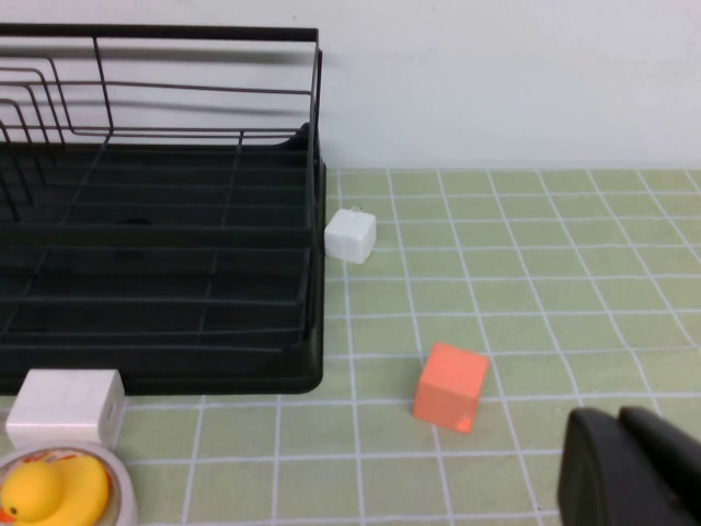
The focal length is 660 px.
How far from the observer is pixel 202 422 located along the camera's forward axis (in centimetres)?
40.7

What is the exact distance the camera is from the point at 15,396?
418 millimetres

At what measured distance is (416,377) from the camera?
1.453ft

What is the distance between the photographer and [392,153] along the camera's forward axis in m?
0.66

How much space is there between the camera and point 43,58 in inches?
23.35

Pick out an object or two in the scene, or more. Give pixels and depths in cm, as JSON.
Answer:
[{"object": "orange cube", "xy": [451, 387], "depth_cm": 38.4}]

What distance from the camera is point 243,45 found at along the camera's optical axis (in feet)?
1.93

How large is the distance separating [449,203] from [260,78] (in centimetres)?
20.7

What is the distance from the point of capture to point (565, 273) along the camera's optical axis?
1.768 ft

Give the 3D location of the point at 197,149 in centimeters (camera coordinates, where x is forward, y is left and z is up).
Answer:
(61.4, 13.9, 11.8)

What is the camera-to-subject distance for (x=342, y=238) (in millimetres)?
517

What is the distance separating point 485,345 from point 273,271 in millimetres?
162

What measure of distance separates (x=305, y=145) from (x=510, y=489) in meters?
0.36

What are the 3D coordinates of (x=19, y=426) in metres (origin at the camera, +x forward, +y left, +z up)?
(0.369, 0.181, -0.082)

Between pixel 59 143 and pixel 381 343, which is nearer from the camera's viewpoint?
pixel 381 343

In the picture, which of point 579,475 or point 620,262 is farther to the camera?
point 620,262

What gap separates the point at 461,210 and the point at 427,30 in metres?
0.16
